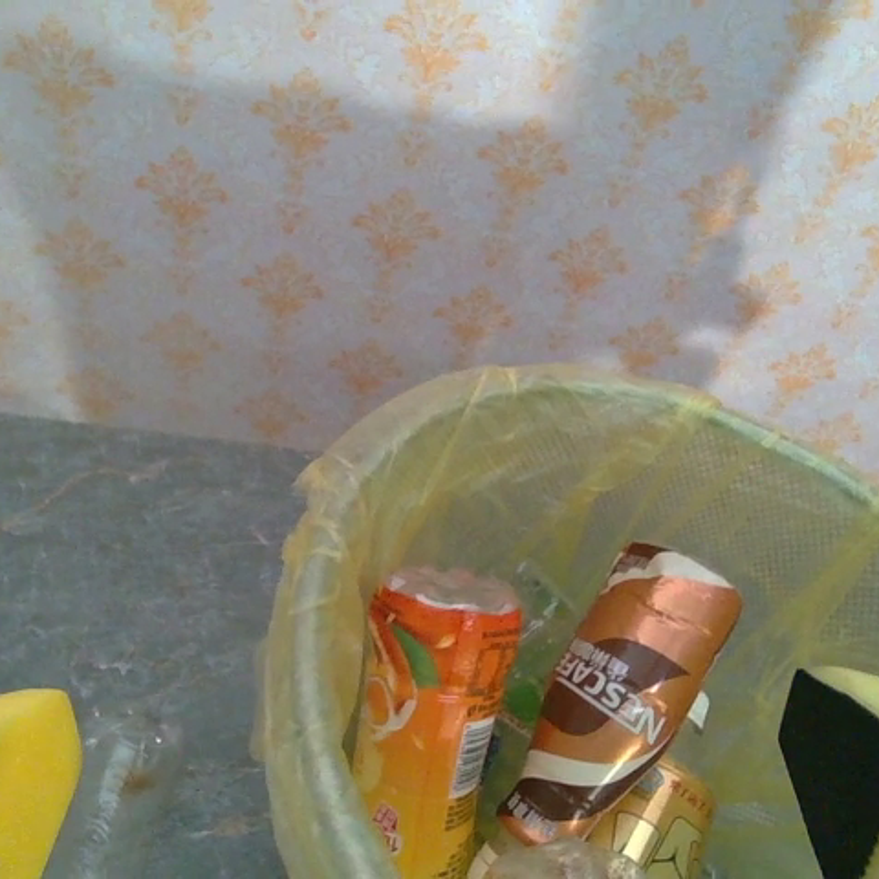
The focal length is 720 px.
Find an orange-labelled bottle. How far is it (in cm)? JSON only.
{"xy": [427, 705], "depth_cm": 28.1}
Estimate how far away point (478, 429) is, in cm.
29.2
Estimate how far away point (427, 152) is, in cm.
46.1
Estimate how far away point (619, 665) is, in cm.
29.4
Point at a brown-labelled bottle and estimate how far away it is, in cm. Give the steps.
Pixel: (619, 687)
Edge pixels: (549, 681), (668, 750)
Apparent size = √((668 - 549)² + (750 - 681)²) = 138 px
Actual size ≈ 5.4 cm
Distance = focal length · actual size / apparent size = 720 · 5.4 / 138 = 28.2 cm
